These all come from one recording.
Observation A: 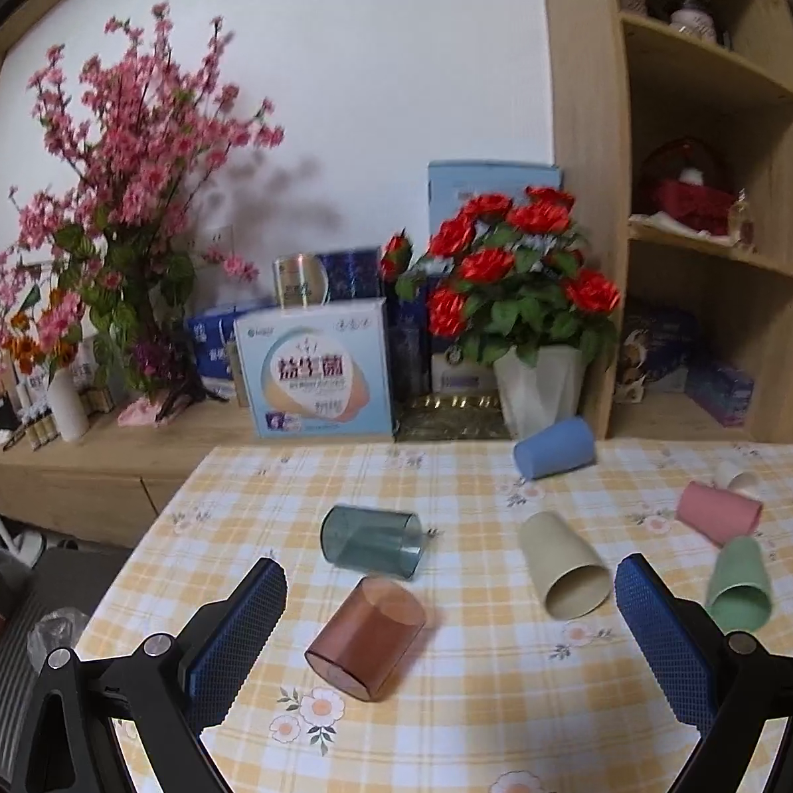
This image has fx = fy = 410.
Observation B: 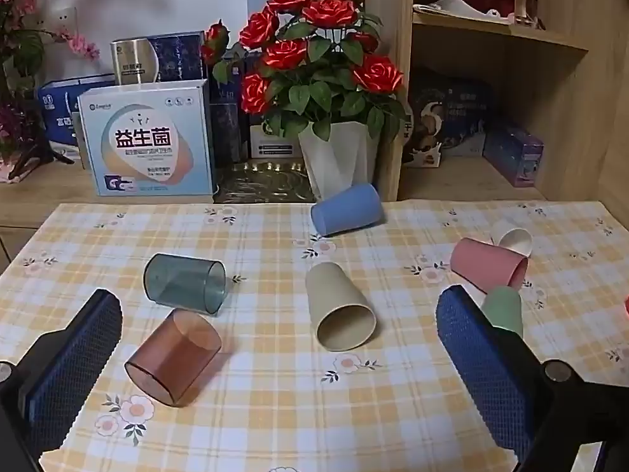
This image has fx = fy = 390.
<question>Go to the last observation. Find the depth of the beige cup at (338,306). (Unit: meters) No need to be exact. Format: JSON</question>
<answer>{"estimate_m": 0.40}</answer>
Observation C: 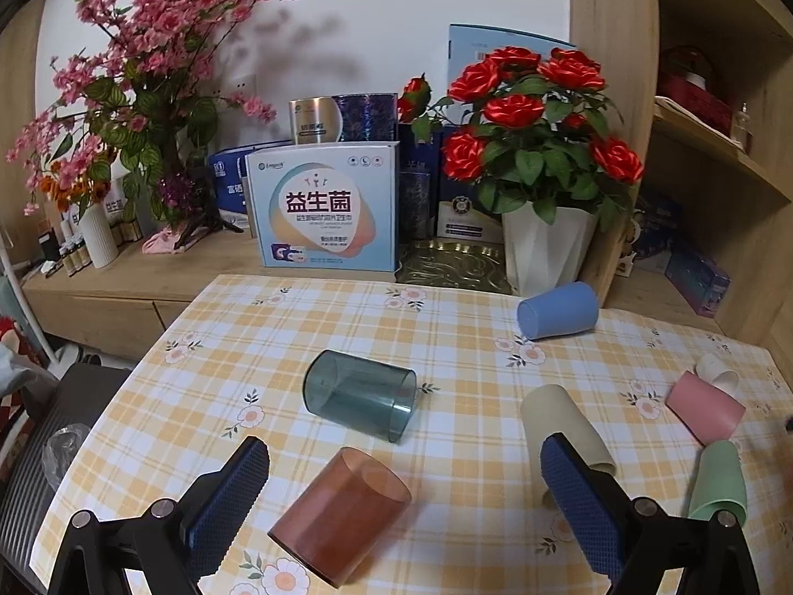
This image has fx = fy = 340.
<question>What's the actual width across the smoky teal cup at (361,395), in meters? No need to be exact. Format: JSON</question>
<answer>{"estimate_m": 0.07}</answer>
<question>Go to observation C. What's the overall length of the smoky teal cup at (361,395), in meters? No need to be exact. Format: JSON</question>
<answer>{"estimate_m": 0.11}</answer>
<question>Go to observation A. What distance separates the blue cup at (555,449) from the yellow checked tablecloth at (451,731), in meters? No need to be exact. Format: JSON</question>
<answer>{"estimate_m": 0.39}</answer>
